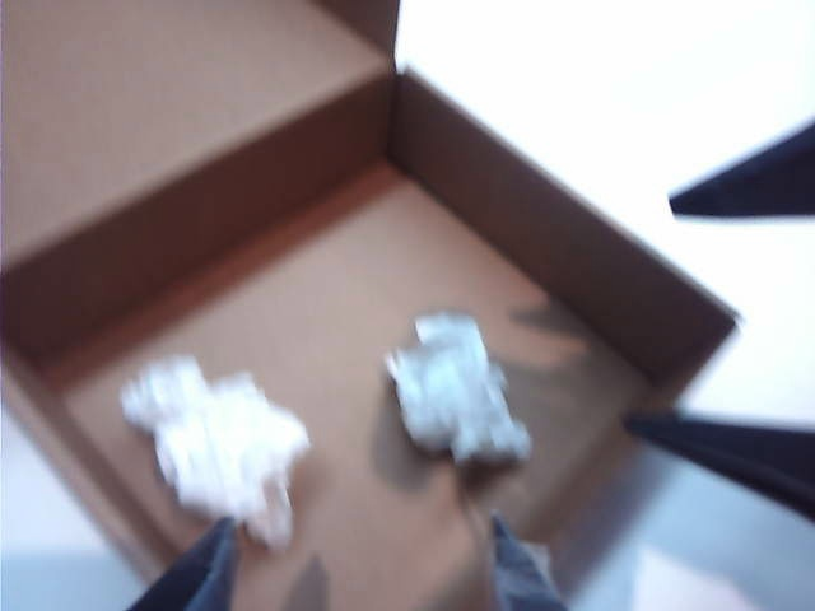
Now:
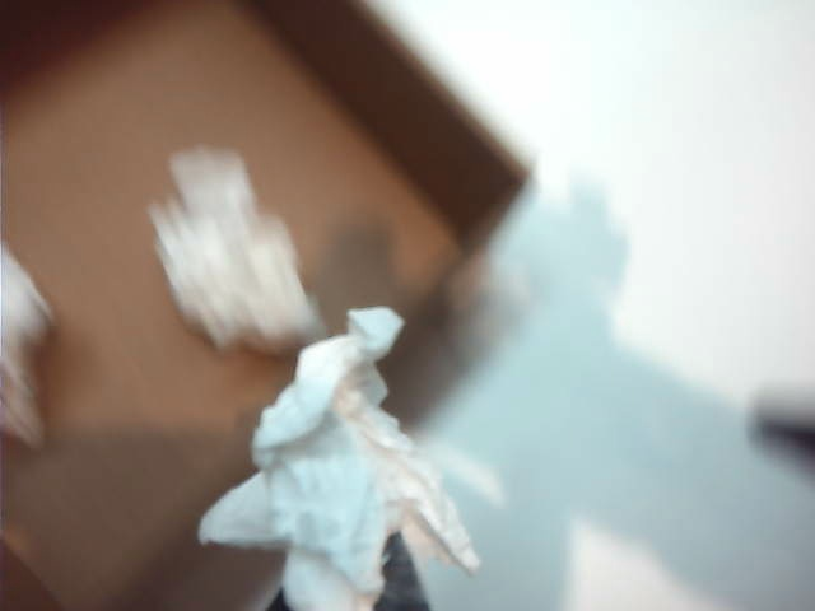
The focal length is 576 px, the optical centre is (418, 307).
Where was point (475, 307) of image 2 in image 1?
hidden
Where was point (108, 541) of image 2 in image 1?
out of view
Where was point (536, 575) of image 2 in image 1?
out of view
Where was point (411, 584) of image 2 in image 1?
on the gripper
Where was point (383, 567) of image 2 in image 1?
on the gripper
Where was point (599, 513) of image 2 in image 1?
out of view
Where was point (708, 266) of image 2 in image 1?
out of view
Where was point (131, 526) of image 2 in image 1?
out of view
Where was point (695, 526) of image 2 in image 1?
out of view
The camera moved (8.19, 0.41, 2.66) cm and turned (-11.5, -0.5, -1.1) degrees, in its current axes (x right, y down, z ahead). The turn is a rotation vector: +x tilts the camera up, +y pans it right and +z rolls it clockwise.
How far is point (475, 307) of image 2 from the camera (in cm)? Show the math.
In image 1: hidden, so can't triangulate
Depth by eye: about 23.7 cm
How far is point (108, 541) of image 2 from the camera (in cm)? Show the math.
In image 1: out of view, so can't triangulate
Depth by eye: about 19.1 cm
